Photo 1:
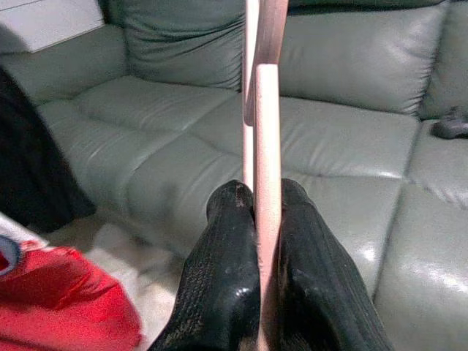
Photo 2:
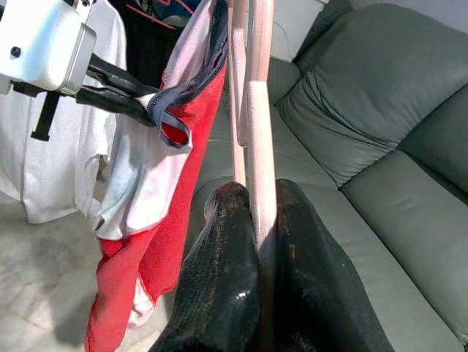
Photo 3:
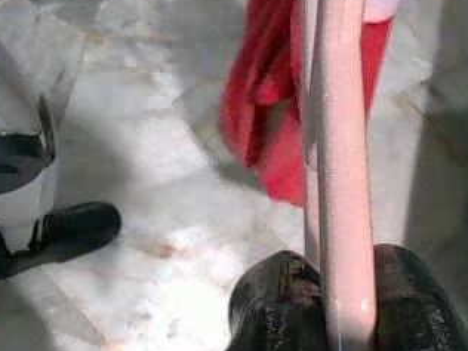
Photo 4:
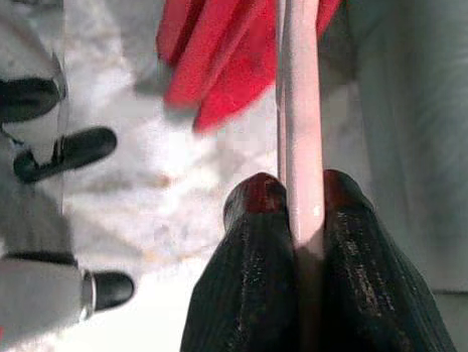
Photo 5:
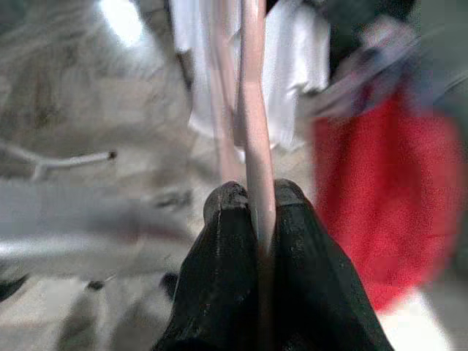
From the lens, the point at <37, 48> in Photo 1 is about 98.6 centimeters away.
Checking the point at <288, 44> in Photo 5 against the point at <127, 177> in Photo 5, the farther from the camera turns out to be the point at <127, 177> in Photo 5.
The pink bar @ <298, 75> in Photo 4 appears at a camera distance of 8.1 centimeters.
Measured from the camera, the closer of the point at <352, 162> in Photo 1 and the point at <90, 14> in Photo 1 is the point at <352, 162> in Photo 1.
